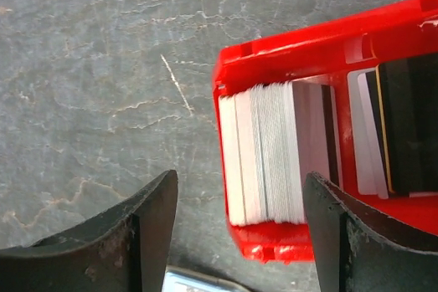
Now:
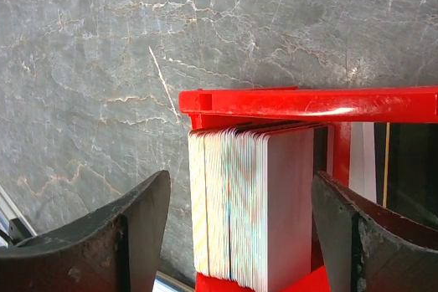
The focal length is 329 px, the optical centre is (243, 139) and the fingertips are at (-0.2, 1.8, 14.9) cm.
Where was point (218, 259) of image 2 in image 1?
[253, 202]
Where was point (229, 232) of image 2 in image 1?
[263, 170]
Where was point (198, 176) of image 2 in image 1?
[230, 131]
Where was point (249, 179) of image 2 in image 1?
[279, 120]
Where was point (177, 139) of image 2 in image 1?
[191, 131]
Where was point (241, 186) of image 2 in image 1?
[271, 129]
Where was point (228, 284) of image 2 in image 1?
[265, 224]
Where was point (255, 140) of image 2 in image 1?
[281, 86]
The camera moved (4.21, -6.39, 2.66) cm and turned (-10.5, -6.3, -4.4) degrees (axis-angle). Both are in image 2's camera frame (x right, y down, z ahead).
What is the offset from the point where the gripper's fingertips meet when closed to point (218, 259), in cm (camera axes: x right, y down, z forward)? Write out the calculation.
Same point in image 1: (253, 202)
Lens distortion: small
With the camera's turn undone = (253, 202) rotated by (10.5, 6.3, 4.4) degrees = (286, 143)
Shift in y = 143 - 259 = -116 px
Pixels from centre = 143 - 139 = 4 px
Depth = (focal length * move down - pixels from centre * move ahead) / shift = (329 * (-6.39) - 4 * 2.66) / (-116) = (-2102.31 - 10.64) / (-116) = -2112.95 / (-116) = 18.2 cm
Right of the camera = (x - centre x) * depth / focal length = (218 - 243) * 18.2 / 329 = -1.4 cm
Down from the camera = (y - centre y) * depth / focal length = (259 - 139) * 18.2 / 329 = 6.6 cm
From the fingertips = (right, down, depth) - fingertips = (-1.4, 6.6, 18.2) - (-0.2, 1.8, 14.9) = (-1.2, 4.8, 3.3) cm
Between the fingers? no
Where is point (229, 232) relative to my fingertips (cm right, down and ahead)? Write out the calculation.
Same point in image 1: (263, 170)
Lens distortion: small
With the camera's turn undone = (263, 170) rotated by (10.5, 6.3, 4.4) degrees = (300, 112)
Shift in y = 112 - 232 = -120 px
Pixels from centre = 112 - 139 = -27 px
Depth = (focal length * move down - pixels from centre * move ahead) / shift = (329 * (-6.39) - (-27) * 2.66) / (-120) = (-2102.31 - (-71.82)) / (-120) = -2030.49 / (-120) = 16.9 cm
Right of the camera = (x - centre x) * depth / focal length = (229 - 243) * 16.9 / 329 = -0.7 cm
Down from the camera = (y - centre y) * depth / focal length = (232 - 139) * 16.9 / 329 = 4.8 cm
From the fingertips = (right, down, depth) - fingertips = (-0.7, 4.8, 16.9) - (-0.2, 1.8, 14.9) = (-0.5, 3.0, 2.0) cm
Between the fingers? no
